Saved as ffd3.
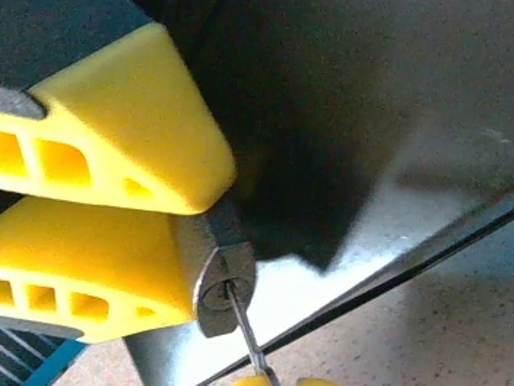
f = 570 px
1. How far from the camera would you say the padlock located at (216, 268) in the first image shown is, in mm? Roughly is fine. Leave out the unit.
113
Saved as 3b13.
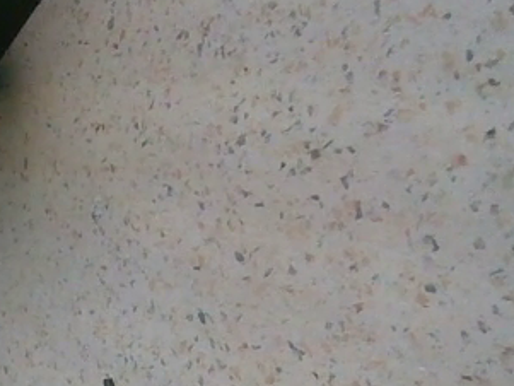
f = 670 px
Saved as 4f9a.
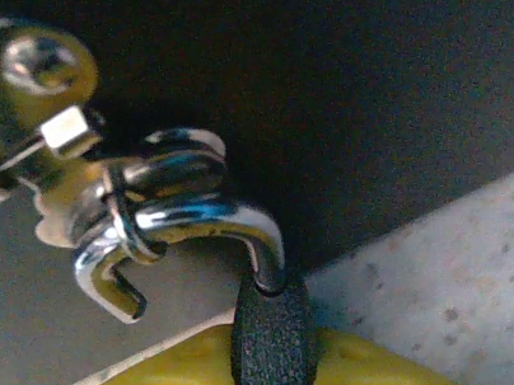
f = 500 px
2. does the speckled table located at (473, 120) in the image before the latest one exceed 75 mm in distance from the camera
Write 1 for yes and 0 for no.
1
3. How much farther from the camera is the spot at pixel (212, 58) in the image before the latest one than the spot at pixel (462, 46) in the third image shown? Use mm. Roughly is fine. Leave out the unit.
150
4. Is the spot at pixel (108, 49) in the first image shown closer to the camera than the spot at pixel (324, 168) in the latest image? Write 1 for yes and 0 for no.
0
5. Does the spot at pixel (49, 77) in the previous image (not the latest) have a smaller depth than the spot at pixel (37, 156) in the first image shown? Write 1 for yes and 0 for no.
0
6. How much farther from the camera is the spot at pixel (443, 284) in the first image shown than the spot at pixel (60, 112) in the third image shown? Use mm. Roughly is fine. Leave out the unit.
249
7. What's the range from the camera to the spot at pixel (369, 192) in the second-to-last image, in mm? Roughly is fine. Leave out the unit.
175
